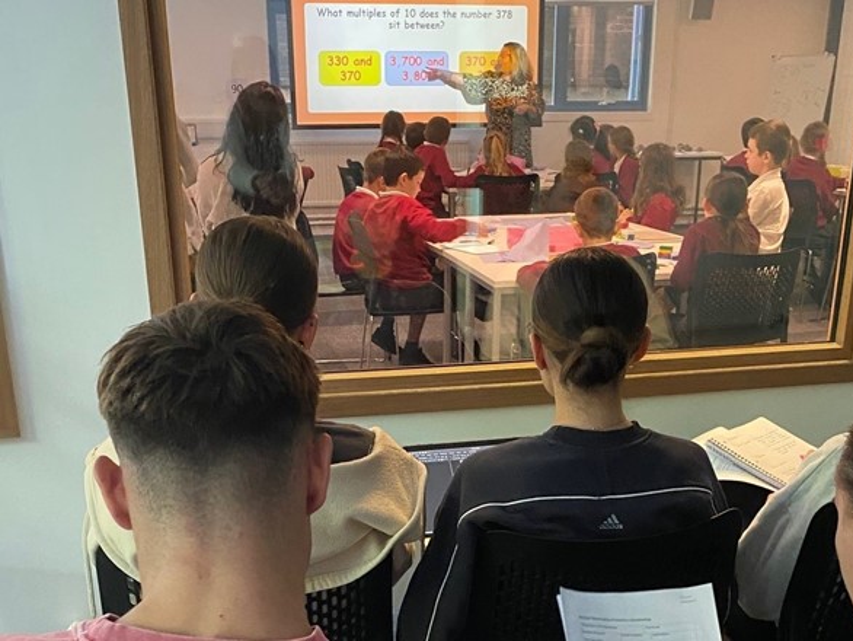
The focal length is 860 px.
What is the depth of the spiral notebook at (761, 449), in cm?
174.7
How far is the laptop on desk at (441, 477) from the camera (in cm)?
159.2
